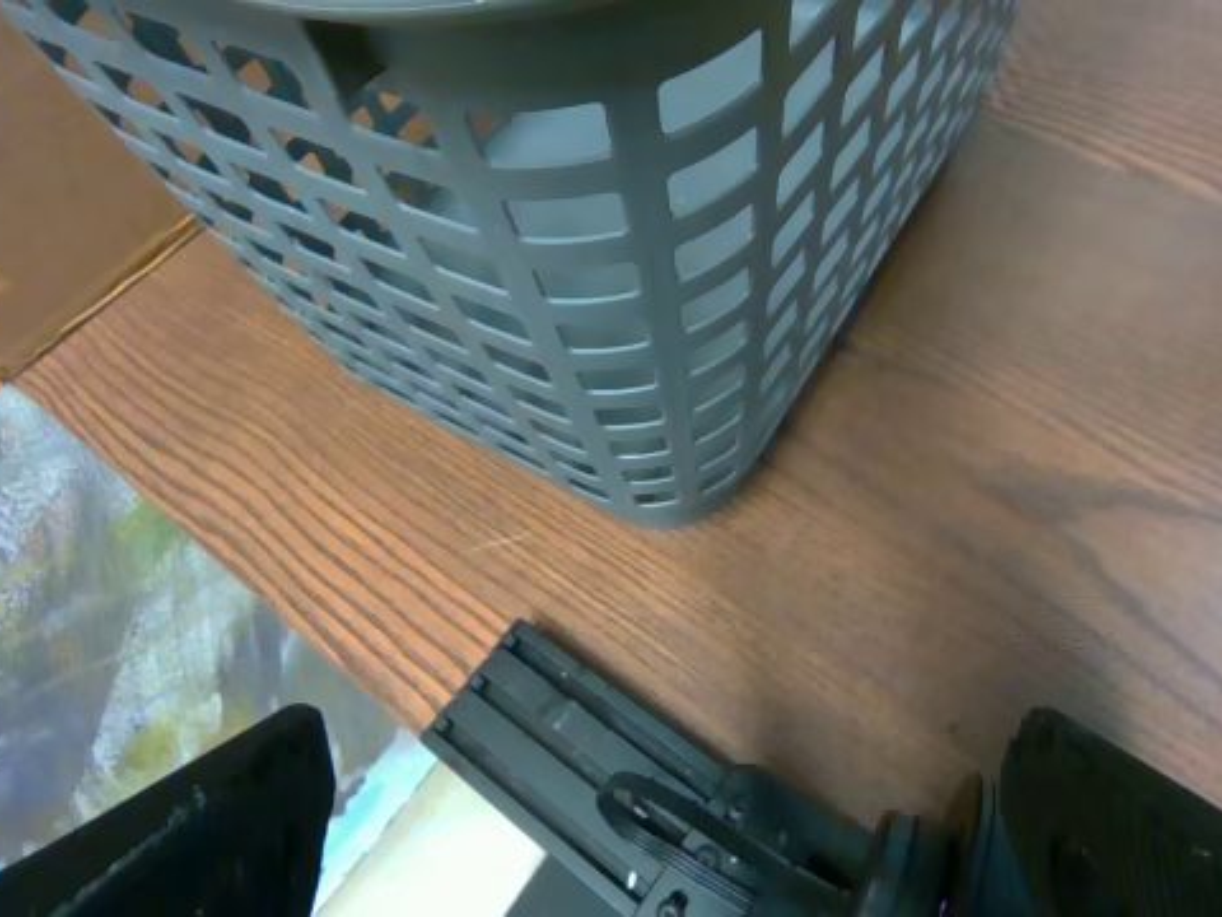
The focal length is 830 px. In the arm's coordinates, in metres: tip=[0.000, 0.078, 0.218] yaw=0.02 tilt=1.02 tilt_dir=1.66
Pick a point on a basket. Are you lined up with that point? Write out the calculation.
Basket: at (561, 202)
Going straight down, the gripper lands at: (727, 902)
Gap right in the picture ≈ -0.025 m
Gap up in the picture ≈ 0.125 m
Picture right, in the arm's axes = (cos(yaw), sin(yaw)) = (cos(0.02), sin(0.02)) = (1.000, 0.020)
Picture up, in the arm's axes = (-sin(yaw), cos(yaw)) = (-0.020, 1.000)
Move = gap right × picture right + gap up × picture up = -0.025 × (1.000, 0.020) + 0.125 × (-0.020, 1.000) = (-0.028, 0.124) m
Goal = tip + move = (0.000, 0.078) + (-0.028, 0.124) = (-0.028, 0.202) m
Length of the move = √((-0.028)² + 0.124²) = 0.127 m
Lined up (within 0.02 m)? 0.127 ≥ 0.02, so no
